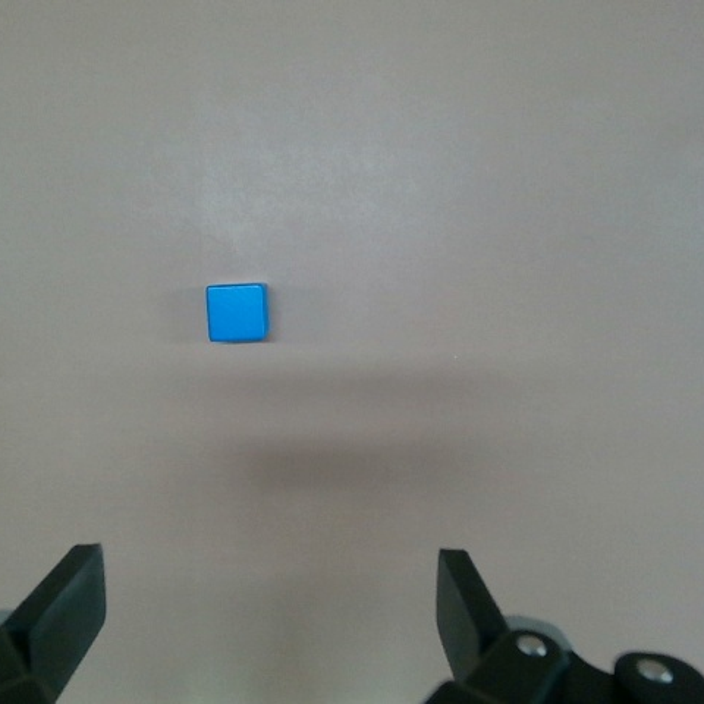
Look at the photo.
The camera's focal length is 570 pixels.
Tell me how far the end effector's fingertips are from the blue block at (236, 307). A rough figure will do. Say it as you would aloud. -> Three hundred sixty-two millimetres
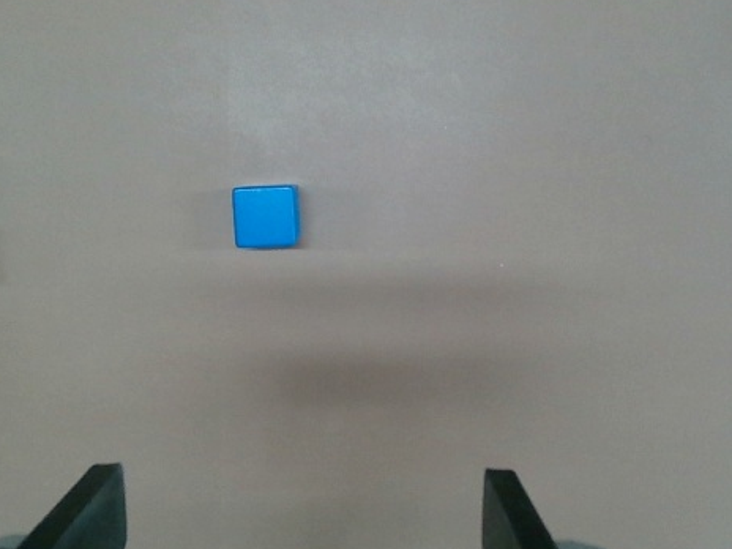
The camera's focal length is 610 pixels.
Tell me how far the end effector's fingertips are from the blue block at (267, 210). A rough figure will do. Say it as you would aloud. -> Three hundred fifty-eight millimetres
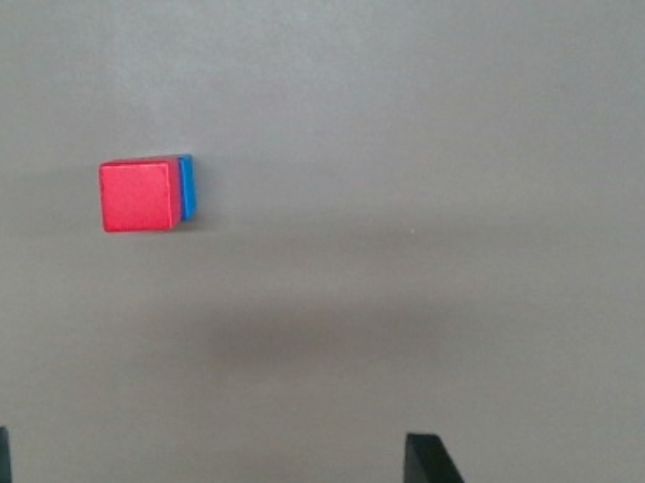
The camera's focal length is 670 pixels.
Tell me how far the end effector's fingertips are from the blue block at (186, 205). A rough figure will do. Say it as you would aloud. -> Three hundred sixty-seven millimetres
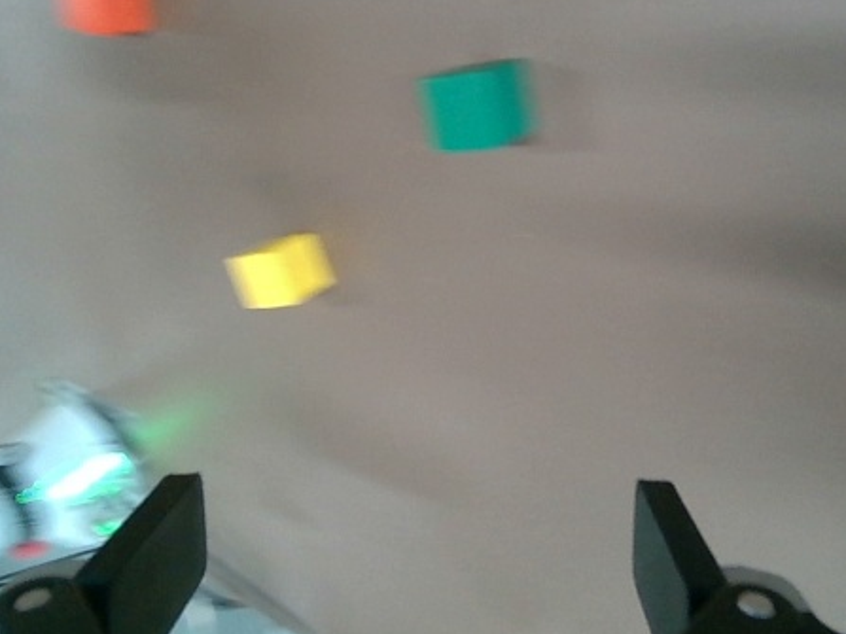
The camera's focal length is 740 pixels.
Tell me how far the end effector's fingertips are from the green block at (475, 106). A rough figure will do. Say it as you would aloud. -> Three hundred twenty-five millimetres
